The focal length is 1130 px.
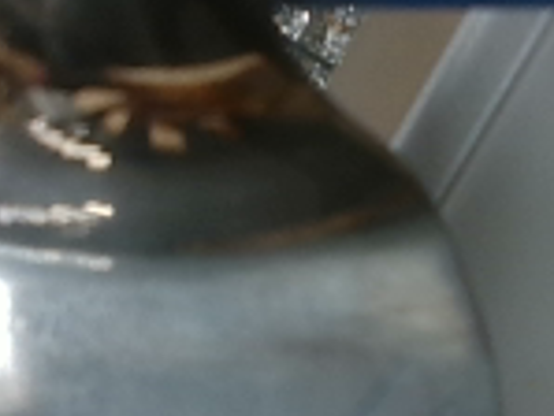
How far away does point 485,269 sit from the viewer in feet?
0.468

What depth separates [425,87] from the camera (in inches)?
5.54

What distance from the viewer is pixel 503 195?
0.141 meters

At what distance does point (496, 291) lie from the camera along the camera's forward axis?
143 millimetres

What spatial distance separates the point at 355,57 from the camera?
145 millimetres

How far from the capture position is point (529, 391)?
147 mm

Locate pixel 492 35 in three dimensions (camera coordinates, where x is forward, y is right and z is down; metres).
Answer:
(0.138, 0.026, -0.021)

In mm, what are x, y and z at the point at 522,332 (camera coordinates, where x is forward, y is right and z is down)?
(145, 32, 16)

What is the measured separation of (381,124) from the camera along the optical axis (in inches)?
5.58

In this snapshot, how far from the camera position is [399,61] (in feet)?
0.466

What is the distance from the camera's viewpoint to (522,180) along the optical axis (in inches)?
5.56
